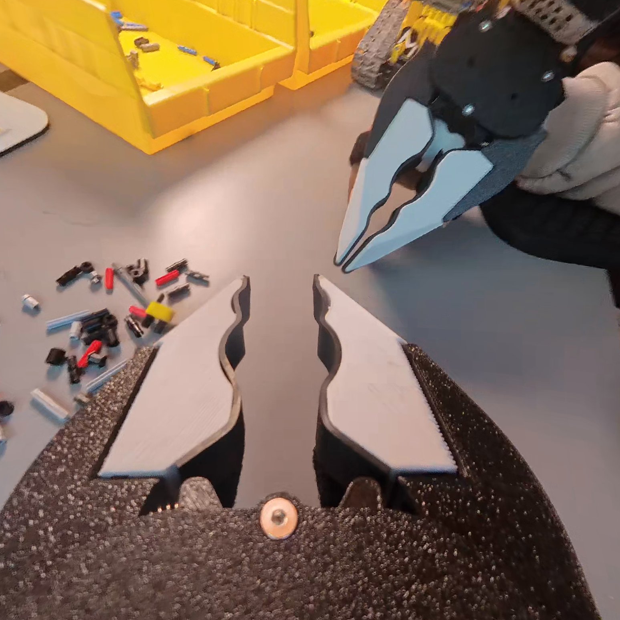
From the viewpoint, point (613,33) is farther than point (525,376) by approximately 2.99 meters.
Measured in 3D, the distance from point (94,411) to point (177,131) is 0.29 meters.
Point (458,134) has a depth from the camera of 0.21 meters.
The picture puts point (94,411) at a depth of 0.07 meters.
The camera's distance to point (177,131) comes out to 0.29 meters.
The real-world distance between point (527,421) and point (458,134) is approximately 0.19 meters.
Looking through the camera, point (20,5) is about 0.23 meters away.
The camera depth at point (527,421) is 0.21 meters.
